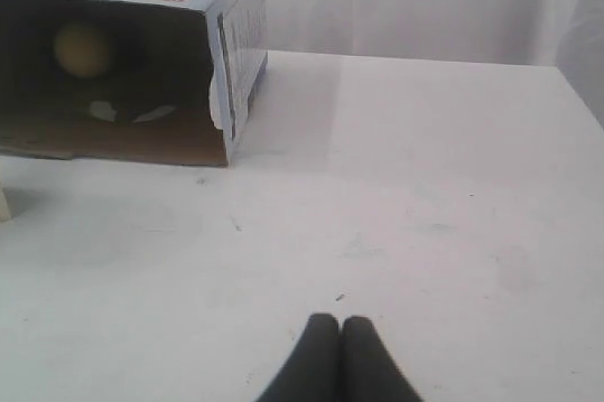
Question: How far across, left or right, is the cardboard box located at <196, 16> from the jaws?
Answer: Left: 9.7 cm

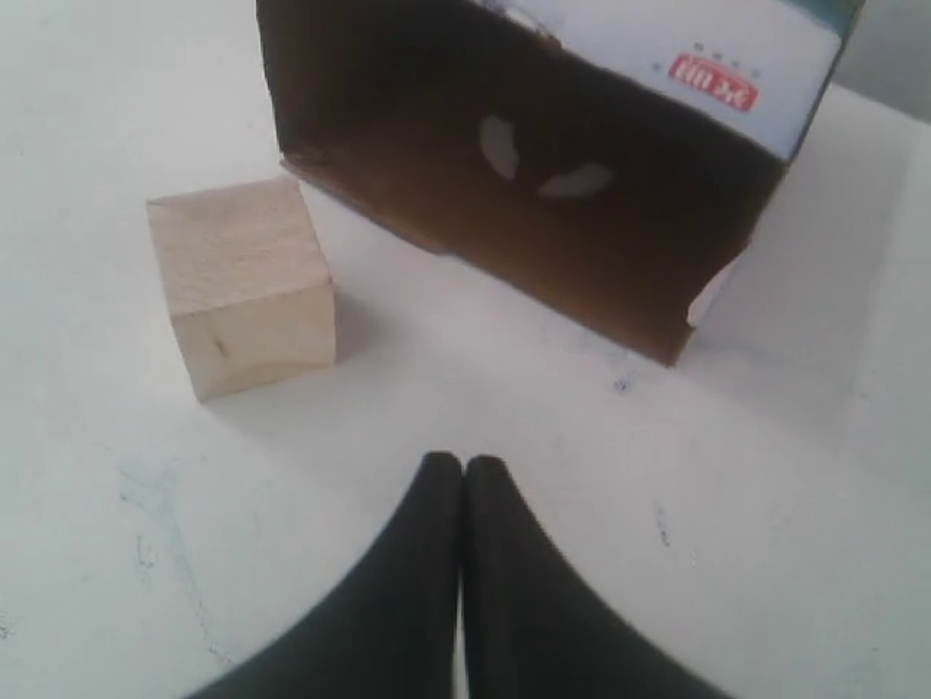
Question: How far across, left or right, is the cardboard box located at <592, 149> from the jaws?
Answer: Right: 8.1 cm

